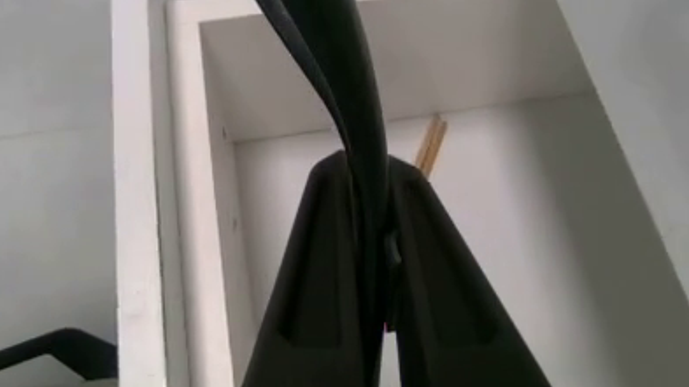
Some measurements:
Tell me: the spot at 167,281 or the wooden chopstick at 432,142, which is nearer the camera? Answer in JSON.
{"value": "spot at 167,281"}
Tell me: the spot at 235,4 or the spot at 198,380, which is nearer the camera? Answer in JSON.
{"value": "spot at 198,380"}
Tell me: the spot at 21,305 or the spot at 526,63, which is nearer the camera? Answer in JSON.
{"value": "spot at 526,63"}
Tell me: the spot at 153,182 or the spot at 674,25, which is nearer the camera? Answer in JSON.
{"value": "spot at 674,25"}
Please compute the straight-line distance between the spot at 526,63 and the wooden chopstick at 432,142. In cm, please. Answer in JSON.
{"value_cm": 7.7}
